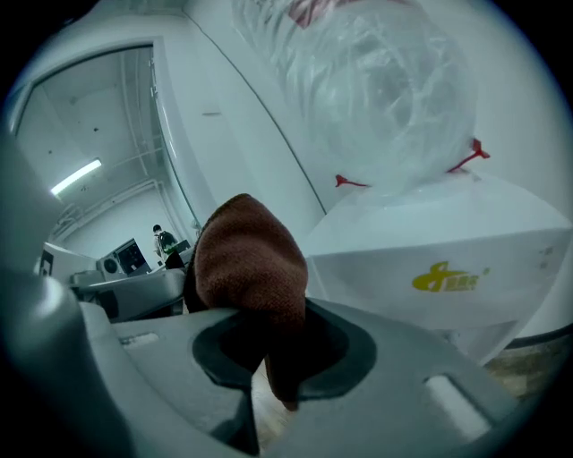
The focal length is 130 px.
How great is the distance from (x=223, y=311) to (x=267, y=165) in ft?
1.758

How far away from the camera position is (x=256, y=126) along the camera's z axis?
17.11 inches

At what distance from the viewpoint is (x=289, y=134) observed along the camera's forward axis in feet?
1.243

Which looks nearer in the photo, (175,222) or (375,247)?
(375,247)

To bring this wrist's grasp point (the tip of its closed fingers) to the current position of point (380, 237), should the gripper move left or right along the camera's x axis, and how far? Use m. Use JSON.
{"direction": "right", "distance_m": 0.081}

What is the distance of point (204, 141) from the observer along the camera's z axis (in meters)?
0.461

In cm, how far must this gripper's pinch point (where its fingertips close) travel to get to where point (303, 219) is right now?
44.5

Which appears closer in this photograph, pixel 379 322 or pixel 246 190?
pixel 379 322

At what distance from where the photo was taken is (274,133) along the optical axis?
1.342ft

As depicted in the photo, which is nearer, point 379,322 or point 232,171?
point 379,322

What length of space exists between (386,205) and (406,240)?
0.058 metres

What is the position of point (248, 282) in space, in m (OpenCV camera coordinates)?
(-0.021, 0.029, 0.071)

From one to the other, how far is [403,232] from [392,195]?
63 mm

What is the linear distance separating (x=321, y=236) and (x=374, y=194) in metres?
0.084

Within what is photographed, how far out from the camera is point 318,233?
16.8 cm

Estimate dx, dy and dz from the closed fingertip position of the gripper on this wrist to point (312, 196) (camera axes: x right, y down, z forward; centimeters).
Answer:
(9.6, -16.7, 34.4)

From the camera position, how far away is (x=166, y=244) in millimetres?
2250

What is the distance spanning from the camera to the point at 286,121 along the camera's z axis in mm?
361

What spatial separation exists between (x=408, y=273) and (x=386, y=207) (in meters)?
0.067

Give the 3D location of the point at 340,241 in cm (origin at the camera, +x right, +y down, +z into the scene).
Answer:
(5.1, 1.2, 12.0)

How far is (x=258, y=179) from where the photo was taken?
22.99 inches

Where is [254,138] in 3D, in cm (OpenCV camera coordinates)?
(-12.5, -36.4, 47.1)

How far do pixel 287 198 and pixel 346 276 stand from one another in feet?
1.494

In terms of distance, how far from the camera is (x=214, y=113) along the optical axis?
0.472 m

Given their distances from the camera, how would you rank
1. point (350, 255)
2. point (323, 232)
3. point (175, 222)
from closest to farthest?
1. point (350, 255)
2. point (323, 232)
3. point (175, 222)

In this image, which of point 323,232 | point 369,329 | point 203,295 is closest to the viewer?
point 369,329

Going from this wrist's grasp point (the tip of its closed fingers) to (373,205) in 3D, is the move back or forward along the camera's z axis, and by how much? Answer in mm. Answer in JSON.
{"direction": "forward", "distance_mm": 26}
